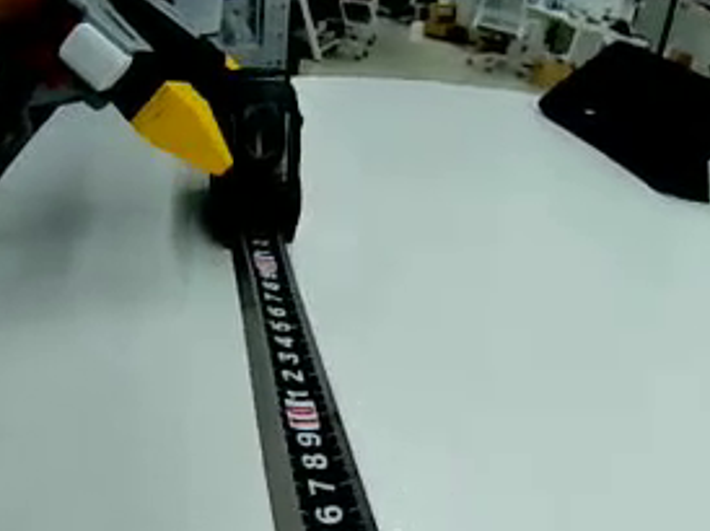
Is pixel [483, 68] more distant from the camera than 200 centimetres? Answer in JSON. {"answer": true}
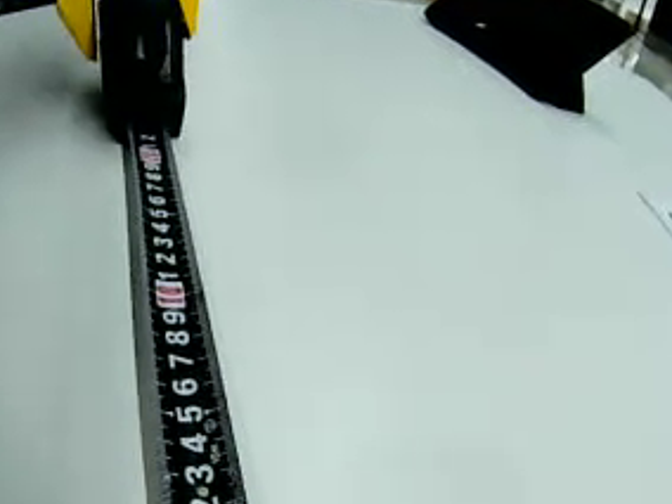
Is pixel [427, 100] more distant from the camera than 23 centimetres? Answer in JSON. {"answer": true}
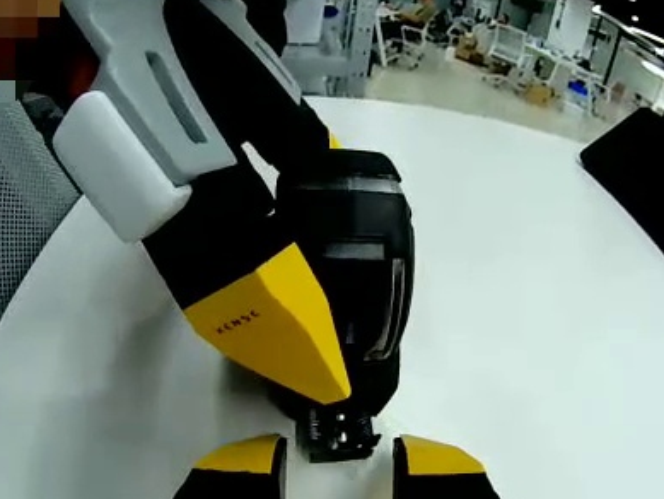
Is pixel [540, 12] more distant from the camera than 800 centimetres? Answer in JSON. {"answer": false}
